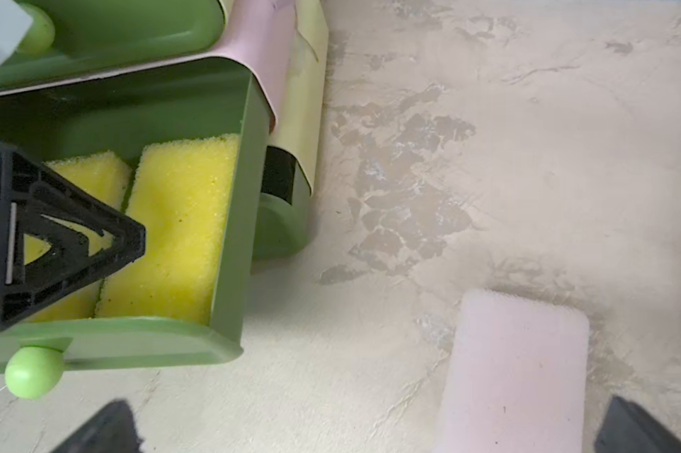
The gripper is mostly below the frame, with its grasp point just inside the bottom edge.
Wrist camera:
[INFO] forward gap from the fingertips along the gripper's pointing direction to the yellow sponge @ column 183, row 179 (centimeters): 20
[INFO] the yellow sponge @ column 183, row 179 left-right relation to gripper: left
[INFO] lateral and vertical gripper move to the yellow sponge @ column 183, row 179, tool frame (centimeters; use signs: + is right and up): [-12, -5]
